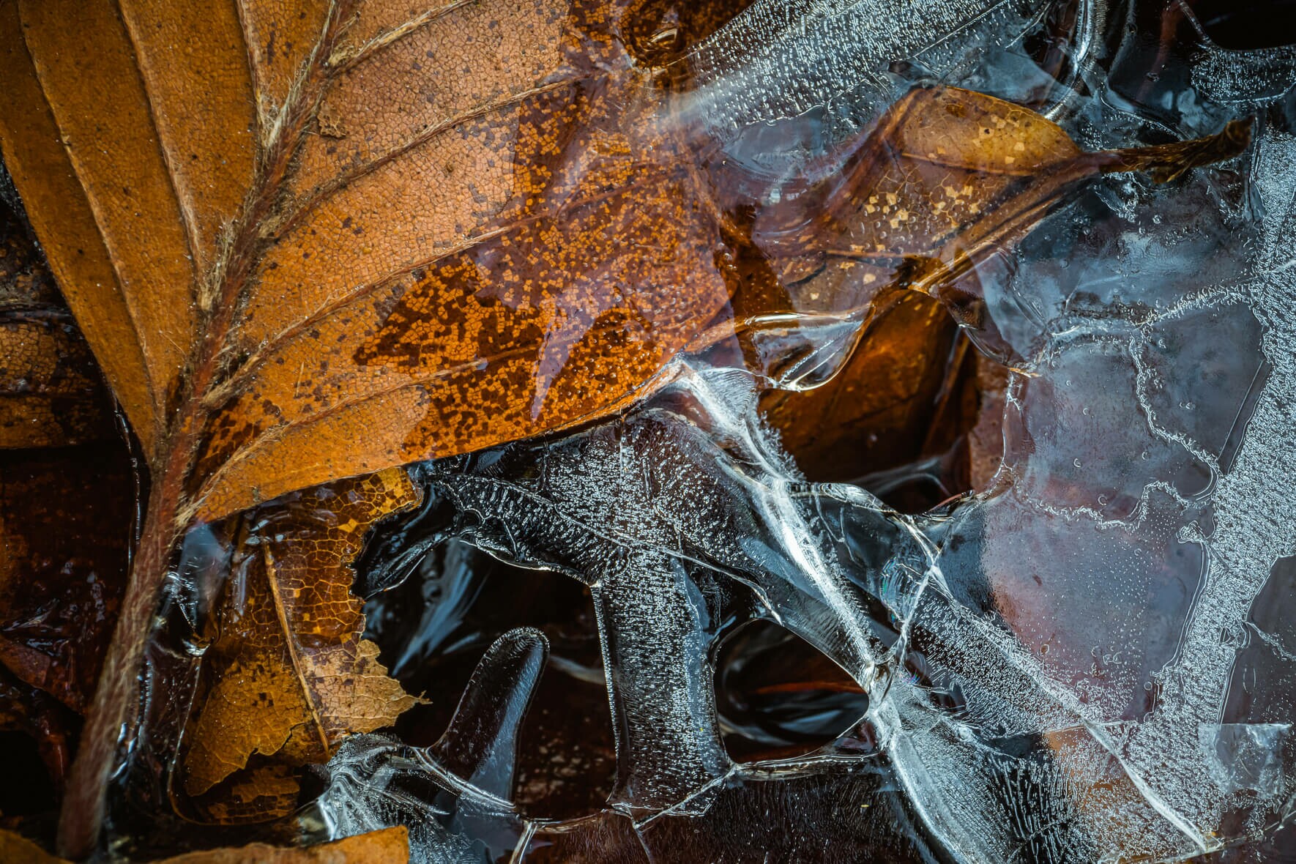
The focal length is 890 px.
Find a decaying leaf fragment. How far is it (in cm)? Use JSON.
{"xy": [937, 203], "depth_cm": 4.5}
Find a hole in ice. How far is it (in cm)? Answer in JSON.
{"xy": [457, 641], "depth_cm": 5.0}
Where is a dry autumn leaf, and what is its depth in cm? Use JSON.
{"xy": [293, 643], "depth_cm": 4.5}
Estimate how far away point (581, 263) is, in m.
0.041
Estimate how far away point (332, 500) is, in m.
0.045
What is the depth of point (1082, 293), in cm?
4.8
